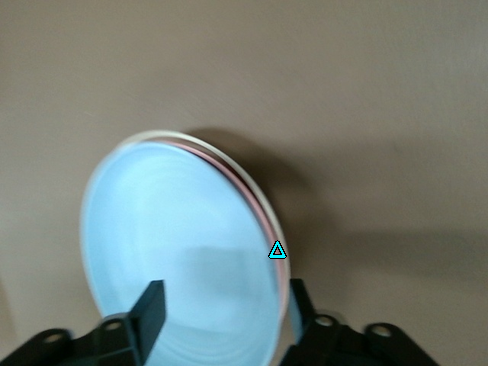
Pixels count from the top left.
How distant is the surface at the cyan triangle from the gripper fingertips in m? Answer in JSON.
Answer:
{"estimate_m": 0.043}
